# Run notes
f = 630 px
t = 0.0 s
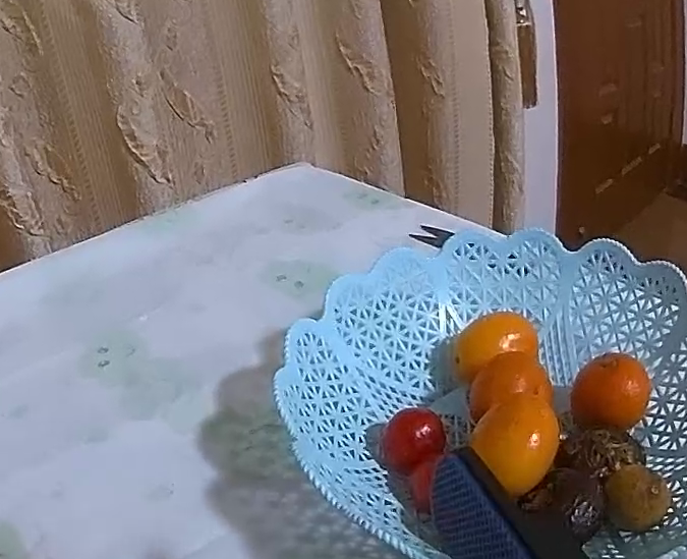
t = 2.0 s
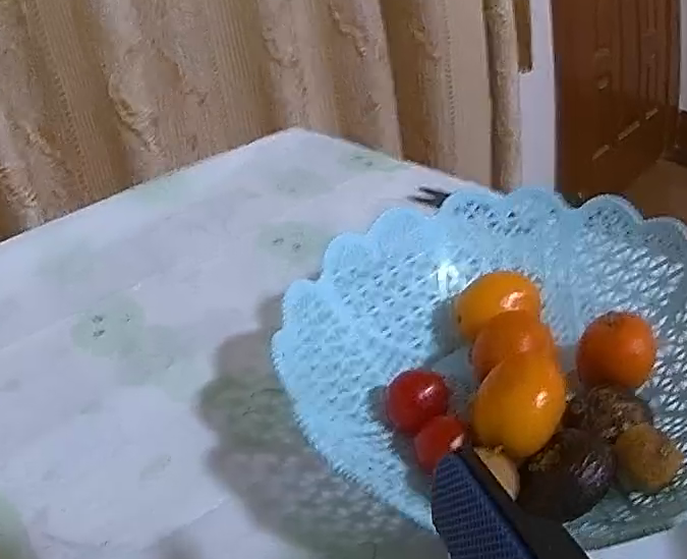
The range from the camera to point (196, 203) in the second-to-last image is 53.7 centimeters.
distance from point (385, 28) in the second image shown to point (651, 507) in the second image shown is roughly 84.6 centimeters
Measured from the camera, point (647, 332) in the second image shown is 25.8 centimeters away.
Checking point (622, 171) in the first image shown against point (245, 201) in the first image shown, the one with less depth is point (245, 201) in the first image shown.
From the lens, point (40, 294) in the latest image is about 39.1 centimeters away.
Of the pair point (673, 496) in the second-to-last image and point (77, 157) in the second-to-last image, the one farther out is point (77, 157) in the second-to-last image.
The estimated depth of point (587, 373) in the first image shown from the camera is 27.2 centimeters.
